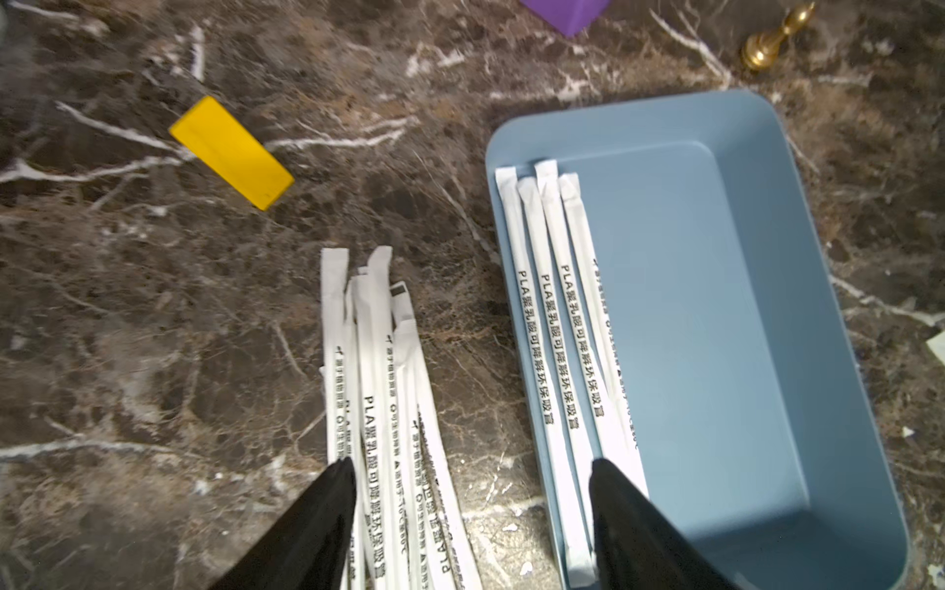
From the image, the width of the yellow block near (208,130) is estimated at 3 cm.
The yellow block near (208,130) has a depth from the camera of 19 cm.
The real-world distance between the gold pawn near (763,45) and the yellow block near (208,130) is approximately 38 cm.
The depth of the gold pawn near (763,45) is 24 cm.
